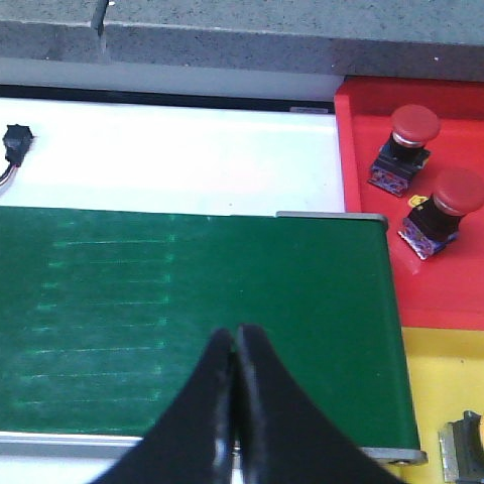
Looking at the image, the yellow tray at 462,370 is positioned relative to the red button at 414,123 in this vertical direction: down.
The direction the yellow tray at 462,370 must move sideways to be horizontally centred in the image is left.
